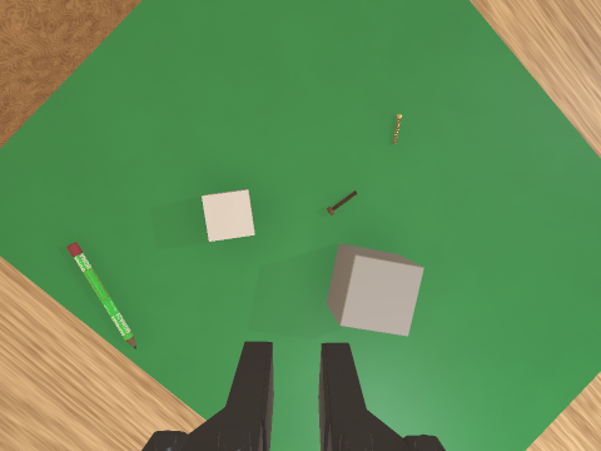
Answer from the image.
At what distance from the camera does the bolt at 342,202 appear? 33.2 centimetres.
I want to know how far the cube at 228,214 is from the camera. 29.2 centimetres.
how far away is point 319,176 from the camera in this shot 33.3 centimetres.
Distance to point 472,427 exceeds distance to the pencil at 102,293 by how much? 6.5 centimetres.
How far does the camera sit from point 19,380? 32.1 centimetres.
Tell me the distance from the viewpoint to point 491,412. 37.9 centimetres.
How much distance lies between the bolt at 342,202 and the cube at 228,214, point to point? 9.9 centimetres.
